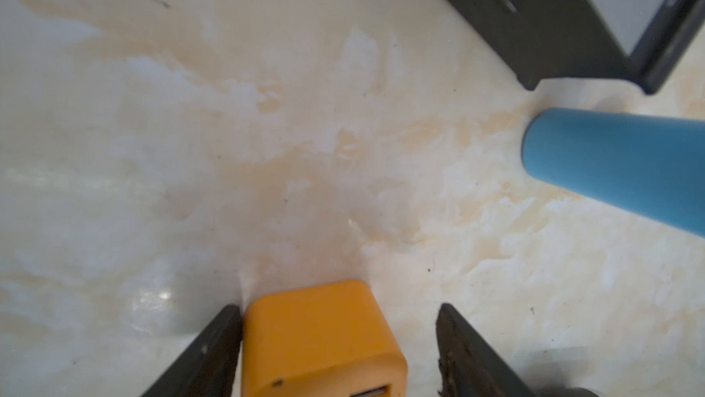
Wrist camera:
Question: distance from camera to the blue cylinder near (x=654, y=166) (inches)? Digits only.
Answer: 3.0

Question: lateral delta fingertips to the blue cylinder near (x=654, y=166)
Use inches. Digits only. Positive means left.
Answer: -3.5

Question: Looking through the gripper camera, what's the vertical distance between the gripper's aim line and the blue cylinder near (x=654, y=166) (inches)? Digits only. Count down as positive.
Answer: -2.1

